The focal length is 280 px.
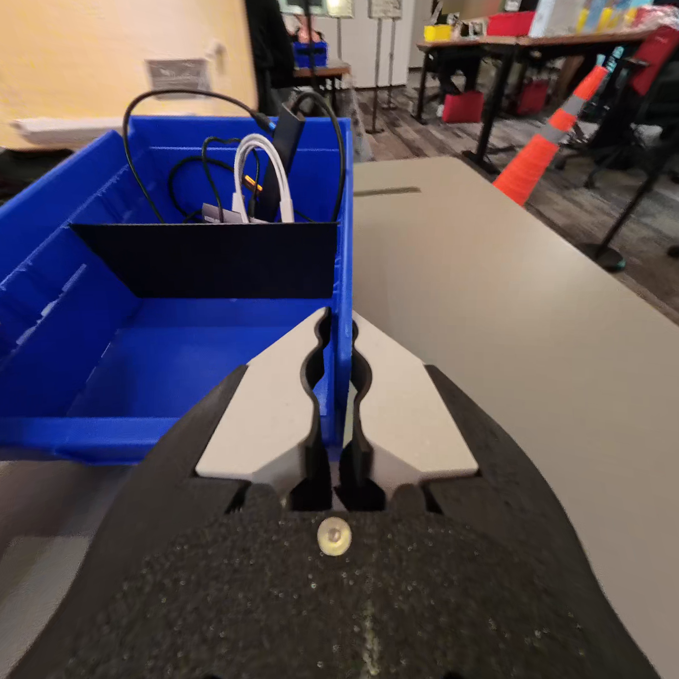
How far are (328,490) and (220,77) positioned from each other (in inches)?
18.38

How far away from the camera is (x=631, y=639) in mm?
42

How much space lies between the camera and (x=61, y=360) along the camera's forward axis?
0.198 m

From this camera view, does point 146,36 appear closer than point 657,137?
Yes

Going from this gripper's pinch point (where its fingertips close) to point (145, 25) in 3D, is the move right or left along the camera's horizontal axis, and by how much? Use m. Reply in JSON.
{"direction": "left", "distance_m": 0.221}

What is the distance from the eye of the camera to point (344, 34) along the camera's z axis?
4.612 m

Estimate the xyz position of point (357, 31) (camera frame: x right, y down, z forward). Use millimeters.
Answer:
(290, -4999, 4626)

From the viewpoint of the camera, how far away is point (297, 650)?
0.038m

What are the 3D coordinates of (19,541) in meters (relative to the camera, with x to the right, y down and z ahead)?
(-0.189, 0.119, 0.168)

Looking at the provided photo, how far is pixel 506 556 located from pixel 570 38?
2.761m

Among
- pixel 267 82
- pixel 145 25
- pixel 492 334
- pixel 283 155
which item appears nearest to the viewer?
pixel 283 155

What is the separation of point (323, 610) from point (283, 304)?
238 millimetres

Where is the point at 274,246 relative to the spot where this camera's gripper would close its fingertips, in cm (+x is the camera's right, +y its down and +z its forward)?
(-4.9, -5.6, 6.7)

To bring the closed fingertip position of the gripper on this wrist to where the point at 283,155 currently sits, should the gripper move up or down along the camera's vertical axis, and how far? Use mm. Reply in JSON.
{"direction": "up", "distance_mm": 144}

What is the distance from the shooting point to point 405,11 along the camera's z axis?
4.670 m

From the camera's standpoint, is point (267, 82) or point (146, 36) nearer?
point (146, 36)

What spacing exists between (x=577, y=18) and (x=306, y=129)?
269.4 cm

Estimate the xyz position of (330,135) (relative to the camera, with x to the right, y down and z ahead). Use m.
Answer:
(-0.009, -0.202, 0.282)

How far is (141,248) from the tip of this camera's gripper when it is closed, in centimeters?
17.6

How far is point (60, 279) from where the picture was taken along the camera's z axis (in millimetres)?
202

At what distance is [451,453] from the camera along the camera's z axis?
67mm

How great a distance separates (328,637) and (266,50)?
2.109 meters

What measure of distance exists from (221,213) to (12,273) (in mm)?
160

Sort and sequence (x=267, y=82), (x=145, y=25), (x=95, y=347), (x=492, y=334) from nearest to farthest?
(x=95, y=347), (x=492, y=334), (x=145, y=25), (x=267, y=82)

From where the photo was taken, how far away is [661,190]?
2019 mm

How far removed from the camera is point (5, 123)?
0.336m

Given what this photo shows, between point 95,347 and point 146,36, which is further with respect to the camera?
point 146,36
